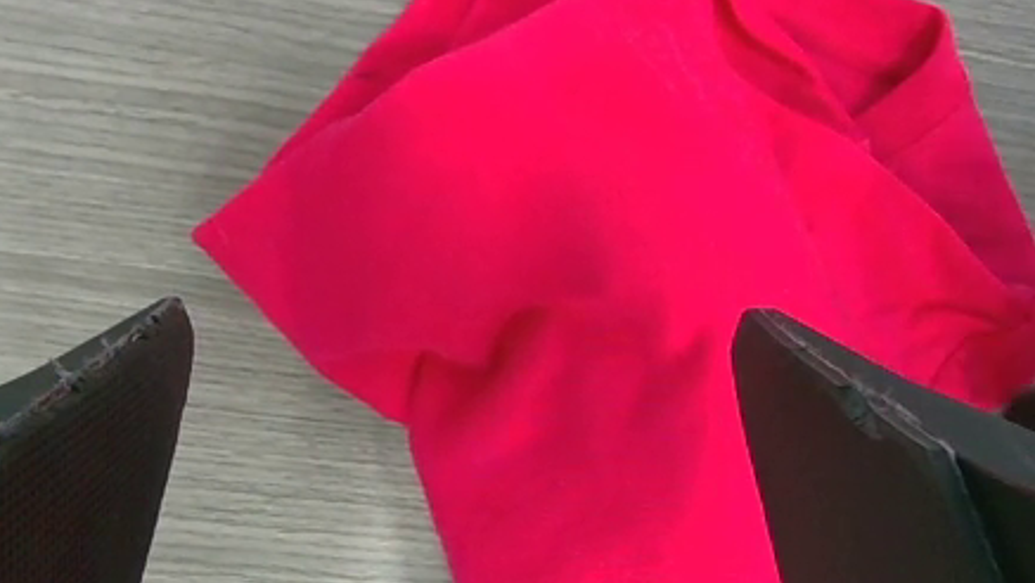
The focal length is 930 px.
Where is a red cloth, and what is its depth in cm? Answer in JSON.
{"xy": [635, 129], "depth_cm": 21.5}
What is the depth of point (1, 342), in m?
0.224
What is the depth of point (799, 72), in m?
0.254
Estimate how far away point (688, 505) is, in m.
0.217
